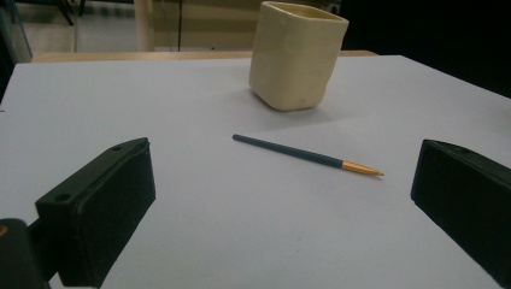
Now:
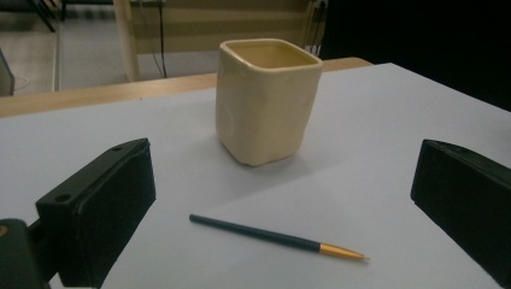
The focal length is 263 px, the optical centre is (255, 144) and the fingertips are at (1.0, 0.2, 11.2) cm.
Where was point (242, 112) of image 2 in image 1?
[279, 57]
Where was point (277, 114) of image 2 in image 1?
[309, 61]
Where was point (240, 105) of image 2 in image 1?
[277, 51]
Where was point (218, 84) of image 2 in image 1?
[257, 39]
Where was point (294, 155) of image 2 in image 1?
[317, 108]
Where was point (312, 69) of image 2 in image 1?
[340, 23]
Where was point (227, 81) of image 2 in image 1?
[265, 34]
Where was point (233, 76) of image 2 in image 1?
[272, 27]
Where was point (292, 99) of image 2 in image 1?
[322, 48]
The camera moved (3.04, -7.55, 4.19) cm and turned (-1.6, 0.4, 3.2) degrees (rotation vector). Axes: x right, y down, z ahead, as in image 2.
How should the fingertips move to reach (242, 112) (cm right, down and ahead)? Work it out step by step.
In image 1: (279, 57)
Lens distortion: small
Without the rotation = (279, 57) rotated by (1.6, -0.4, -3.2) degrees = (272, 48)
Shift in y = 48 - 112 = -64 px
Pixels from centre = 48 - 144 = -96 px
Depth = (focal length * move down - pixels from centre * move ahead) / shift = (263 * (-7.55) - (-96) * 4.19) / (-64) = (-1985.65 - (-402.24)) / (-64) = -1583.41 / (-64) = 24.7 cm
Right of the camera = (x - centre x) * depth / focal length = (242 - 255) * 24.7 / 263 = -1.2 cm
Down from the camera = (y - centre y) * depth / focal length = (112 - 144) * 24.7 / 263 = -3.0 cm
Offset = (right, down, depth) - fingertips = (-1.2, -3.0, 24.7) - (1.0, 0.2, 11.2) = (-2.2, -3.2, 13.5) cm
Between the fingers? no
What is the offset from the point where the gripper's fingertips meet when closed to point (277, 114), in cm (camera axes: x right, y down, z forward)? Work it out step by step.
In image 1: (309, 61)
Lens distortion: small
Without the rotation = (309, 61) rotated by (1.6, -0.4, -3.2) degrees = (303, 50)
Shift in y = 50 - 114 = -64 px
Pixels from centre = 50 - 144 = -94 px
Depth = (focal length * move down - pixels from centre * move ahead) / shift = (263 * (-7.55) - (-94) * 4.19) / (-64) = (-1985.65 - (-393.86)) / (-64) = -1591.79 / (-64) = 24.9 cm
Right of the camera = (x - centre x) * depth / focal length = (277 - 255) * 24.9 / 263 = 2.1 cm
Down from the camera = (y - centre y) * depth / focal length = (114 - 144) * 24.9 / 263 = -2.8 cm
Offset = (right, down, depth) - fingertips = (2.1, -2.8, 24.9) - (1.0, 0.2, 11.2) = (1.1, -3.0, 13.7) cm
Between the fingers? no
